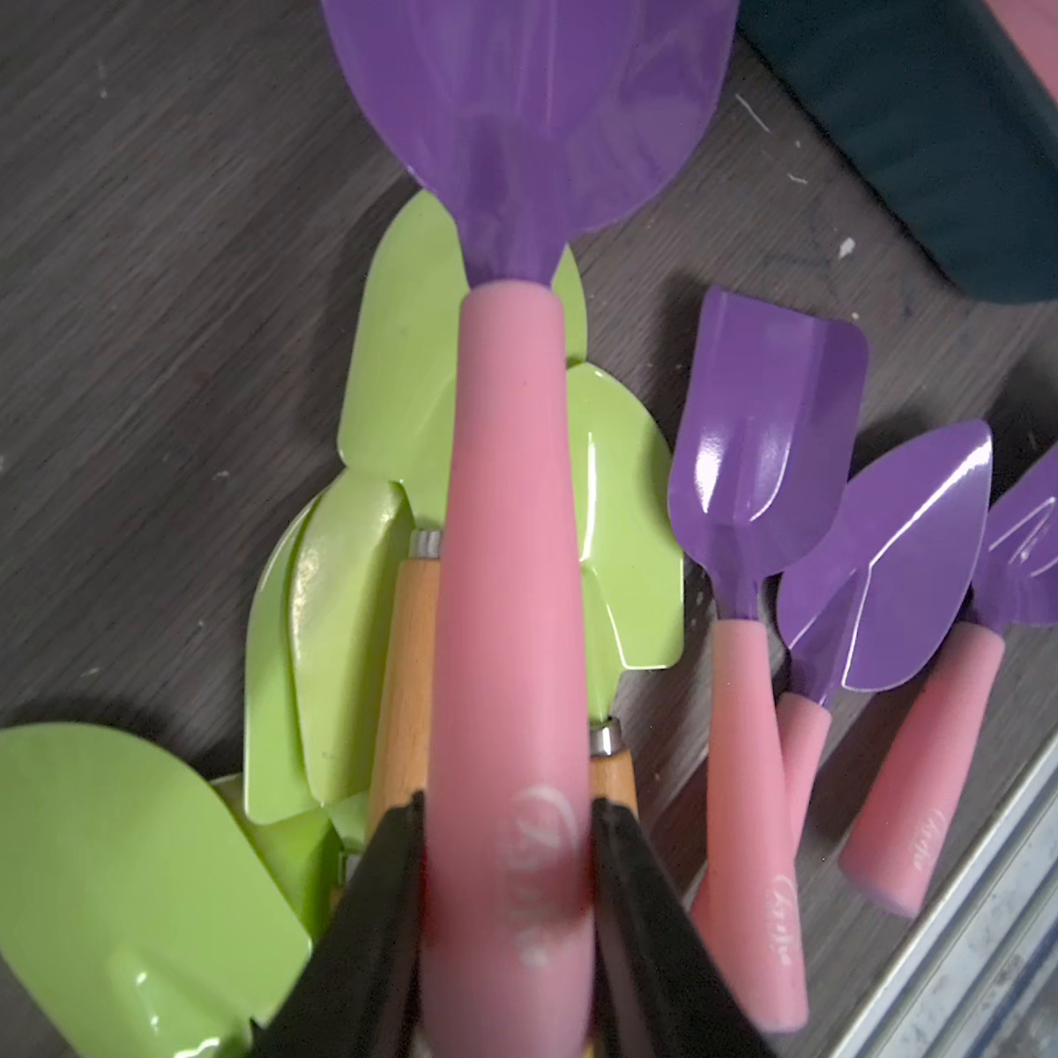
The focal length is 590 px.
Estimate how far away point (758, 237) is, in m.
0.20
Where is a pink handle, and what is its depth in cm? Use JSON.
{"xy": [889, 857], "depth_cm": 20.1}
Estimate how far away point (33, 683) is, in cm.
15.6
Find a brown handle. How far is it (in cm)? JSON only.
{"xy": [406, 689], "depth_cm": 15.2}
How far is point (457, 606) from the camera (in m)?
0.08
